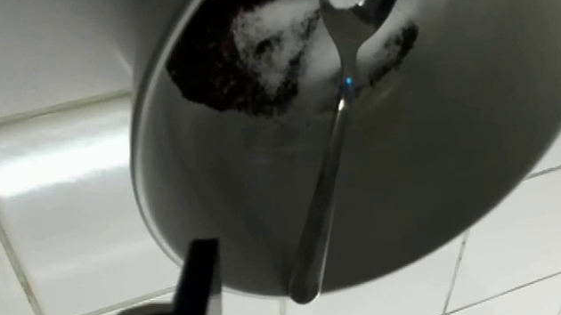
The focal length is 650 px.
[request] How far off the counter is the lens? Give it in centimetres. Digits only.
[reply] 19.0
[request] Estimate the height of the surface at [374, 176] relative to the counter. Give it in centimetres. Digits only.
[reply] 3.3
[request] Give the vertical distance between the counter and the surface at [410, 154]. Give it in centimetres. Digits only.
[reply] 3.3
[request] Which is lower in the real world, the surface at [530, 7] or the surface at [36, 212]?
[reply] surface at [36, 212]
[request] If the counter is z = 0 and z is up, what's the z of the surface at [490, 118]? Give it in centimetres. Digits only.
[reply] 4.6
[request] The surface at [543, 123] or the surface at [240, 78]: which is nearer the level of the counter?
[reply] surface at [240, 78]
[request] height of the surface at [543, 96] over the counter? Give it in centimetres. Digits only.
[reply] 5.7
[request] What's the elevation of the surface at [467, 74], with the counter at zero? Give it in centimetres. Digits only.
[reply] 3.0
